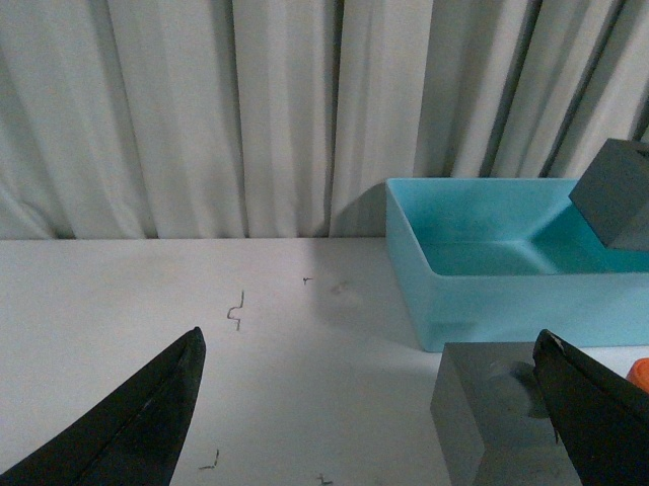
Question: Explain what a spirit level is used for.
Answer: A spirit level is used to check whether a surface is perfectly horizontal or vertical.

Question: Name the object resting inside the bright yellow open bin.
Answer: The open bin is teal blue rather than yellow, and nothing can be seen resting on the visible part of its floor.

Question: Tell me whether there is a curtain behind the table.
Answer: Yes, a pale curtain hangs behind the table.

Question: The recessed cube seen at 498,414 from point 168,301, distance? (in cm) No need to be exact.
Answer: 38

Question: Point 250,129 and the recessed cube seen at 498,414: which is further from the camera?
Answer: point 250,129

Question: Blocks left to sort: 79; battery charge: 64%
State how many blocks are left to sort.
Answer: There are 79 blocks left to sort.

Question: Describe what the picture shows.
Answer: Two black gripper fingers reach over a pale tabletop with a teal open bin, a grey block with a round hollow, a dark block at the right and part of an orange-red object, all in front of a light curtain.

